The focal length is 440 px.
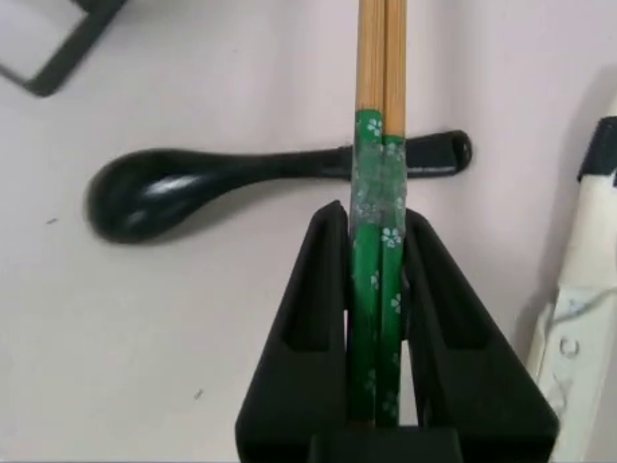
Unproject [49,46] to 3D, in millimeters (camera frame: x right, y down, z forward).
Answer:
(-125, -90, 217)

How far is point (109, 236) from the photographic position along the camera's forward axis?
188mm

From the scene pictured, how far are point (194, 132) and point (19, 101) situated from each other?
0.298 ft

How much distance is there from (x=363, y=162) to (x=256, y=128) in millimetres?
105

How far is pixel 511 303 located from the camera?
171mm

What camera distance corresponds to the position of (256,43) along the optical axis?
20.9cm

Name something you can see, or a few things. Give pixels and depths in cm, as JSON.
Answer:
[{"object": "chopsticks", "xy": [373, 69], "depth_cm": 11.1}]

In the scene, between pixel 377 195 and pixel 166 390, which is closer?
pixel 377 195

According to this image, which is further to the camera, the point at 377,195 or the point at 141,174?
the point at 141,174

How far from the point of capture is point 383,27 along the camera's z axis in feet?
0.377

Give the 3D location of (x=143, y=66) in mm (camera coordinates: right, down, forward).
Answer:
(-80, -80, 214)

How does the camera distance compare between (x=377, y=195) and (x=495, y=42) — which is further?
(x=495, y=42)

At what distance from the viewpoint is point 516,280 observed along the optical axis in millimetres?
172

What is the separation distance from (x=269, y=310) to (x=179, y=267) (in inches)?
1.74

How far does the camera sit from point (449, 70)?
0.194m

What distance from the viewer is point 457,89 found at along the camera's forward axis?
19.2cm

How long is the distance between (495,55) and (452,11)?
0.100 ft

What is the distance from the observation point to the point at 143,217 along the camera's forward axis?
0.179m
